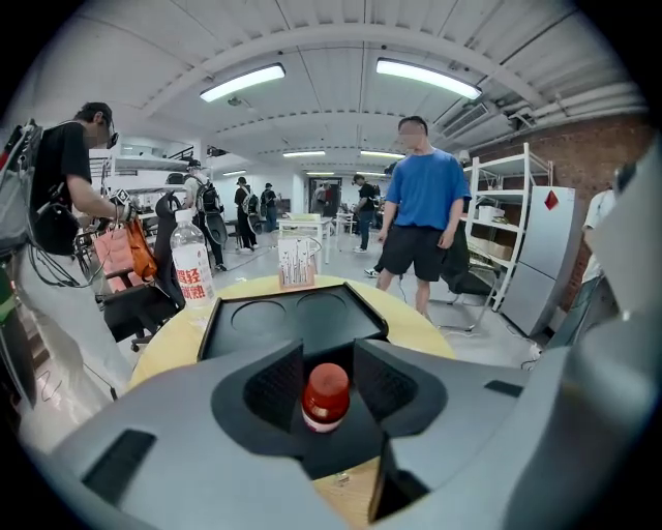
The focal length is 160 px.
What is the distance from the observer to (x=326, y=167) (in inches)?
187.83

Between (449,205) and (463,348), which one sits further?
(463,348)

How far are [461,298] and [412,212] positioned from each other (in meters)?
1.56

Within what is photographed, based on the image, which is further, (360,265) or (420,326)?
(360,265)

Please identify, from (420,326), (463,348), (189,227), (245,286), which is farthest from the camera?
(463,348)

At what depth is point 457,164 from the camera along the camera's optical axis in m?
0.74

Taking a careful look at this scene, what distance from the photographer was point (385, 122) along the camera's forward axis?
255.5cm

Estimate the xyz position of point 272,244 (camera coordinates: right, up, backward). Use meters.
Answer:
(-1.494, 0.488, -3.862)

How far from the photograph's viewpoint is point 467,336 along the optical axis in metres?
1.10

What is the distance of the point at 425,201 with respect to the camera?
89.8cm

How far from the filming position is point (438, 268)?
3.251 ft

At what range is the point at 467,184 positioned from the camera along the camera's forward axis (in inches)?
29.64

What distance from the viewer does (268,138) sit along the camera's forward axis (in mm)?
3354

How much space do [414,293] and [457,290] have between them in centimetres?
86.1

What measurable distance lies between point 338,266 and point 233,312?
2.49 metres

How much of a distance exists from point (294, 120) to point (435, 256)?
3.80 m

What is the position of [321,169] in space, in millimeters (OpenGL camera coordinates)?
(-317, 3217, -4822)
